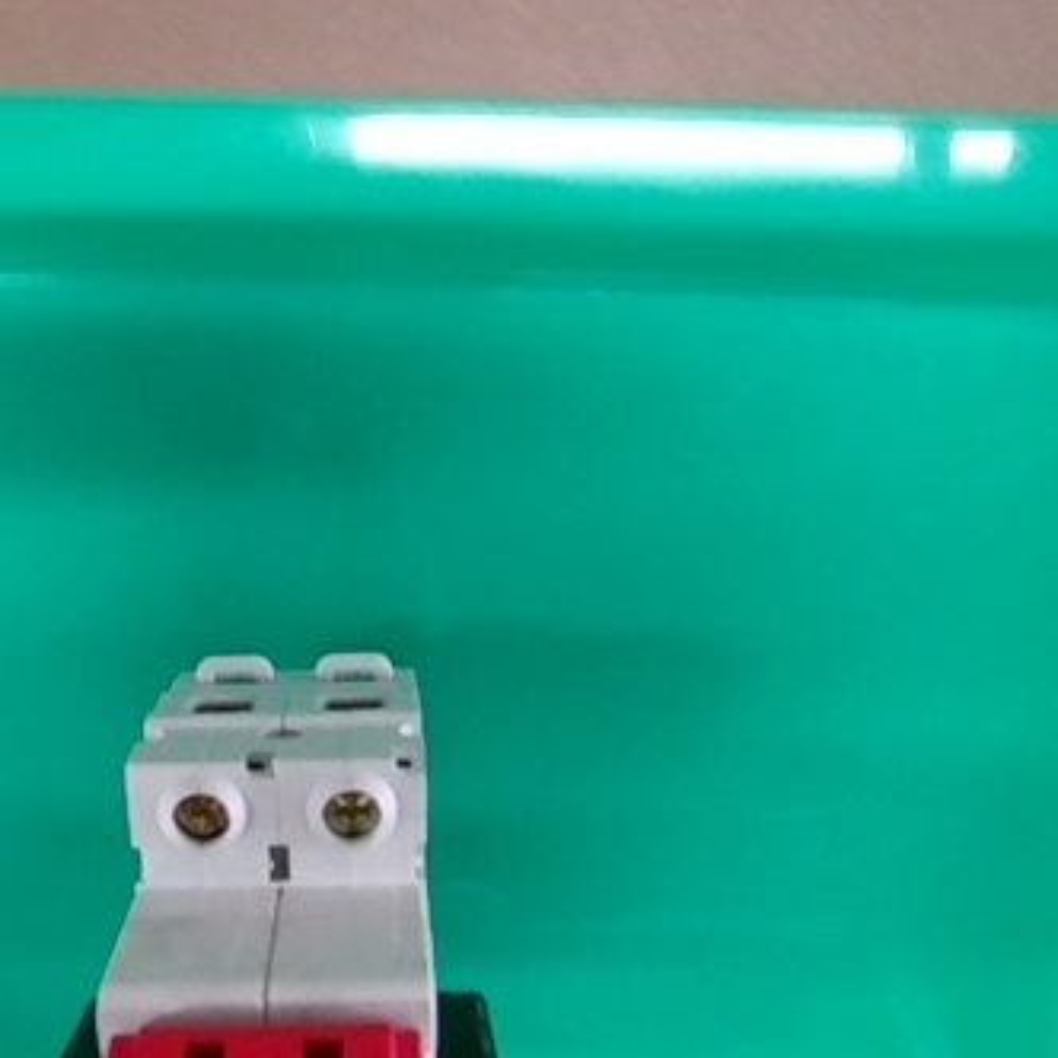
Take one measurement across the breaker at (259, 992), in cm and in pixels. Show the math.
Real size ≈ 3.6 cm
Opposite edges: (99, 995), (434, 990)
Size in the image = √((434 − 99)² + (995 − 990)²) = 335 px
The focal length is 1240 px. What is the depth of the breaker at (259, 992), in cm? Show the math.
Distance from the camera = focal length × real size / size in the image = 1240 × 3.6 / 335 = 13.3 cm
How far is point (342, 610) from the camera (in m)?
0.21
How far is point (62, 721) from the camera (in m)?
0.22
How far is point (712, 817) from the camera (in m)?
0.21
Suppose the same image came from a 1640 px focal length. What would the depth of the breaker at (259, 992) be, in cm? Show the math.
Distance from the camera = focal length × real size / size in the image = 1640 × 3.6 / 335 = 17.6 cm
